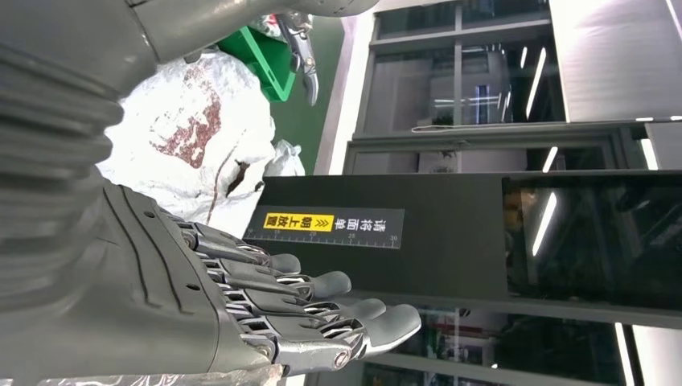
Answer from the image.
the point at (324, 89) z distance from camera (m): 1.003
